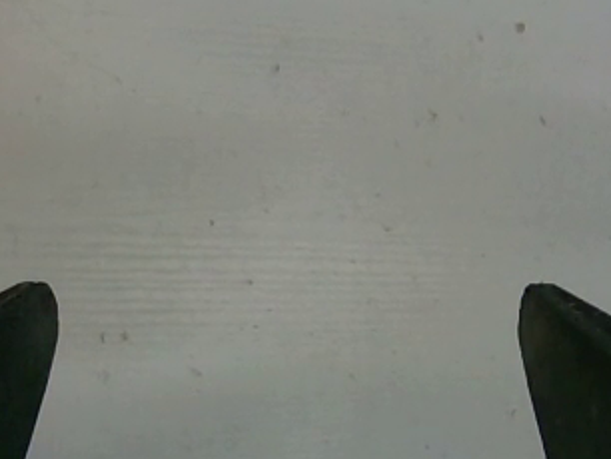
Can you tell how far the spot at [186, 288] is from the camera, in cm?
30.6 cm
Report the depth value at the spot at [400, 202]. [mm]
342 mm
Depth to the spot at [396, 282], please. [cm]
33.5 cm
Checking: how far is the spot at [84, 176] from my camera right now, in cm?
30.1 cm
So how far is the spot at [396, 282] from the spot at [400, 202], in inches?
1.4 in
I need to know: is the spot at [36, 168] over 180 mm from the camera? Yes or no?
yes
